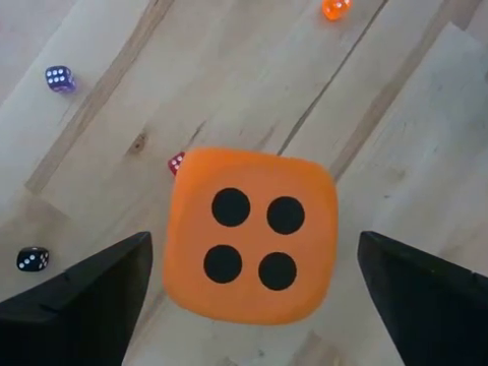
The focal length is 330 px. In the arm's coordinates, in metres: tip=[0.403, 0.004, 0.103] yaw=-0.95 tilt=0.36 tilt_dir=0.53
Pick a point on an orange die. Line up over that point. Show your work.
Orange die: pixel (249, 234)
Going straight down, the gripper lands at: (248, 229)
Gap right in the image: about 0.001 m
Gap up in the image: about -0.002 m
Image right, in the arm's axes = (cos(yaw), sin(yaw)) = (cos(-0.95), sin(-0.95)) = (0.582, -0.813)
Image up, in the arm's axes = (-sin(yaw), cos(yaw)) = (0.813, 0.582)
Move = gap right * image right + gap up * image up = 0.001 * (0.582, -0.813) + (-0.002) * (0.813, 0.582) = (-0.001, -0.002) m
Goal = tip + move = (0.403, 0.004) + (-0.001, -0.002) = (0.402, 0.002) m
Distance to move = sqrt((-0.001)^2 + (-0.002)^2) = 0.002 m
Already lined up (within 0.02 m)? 0.002 < 0.02, so yes
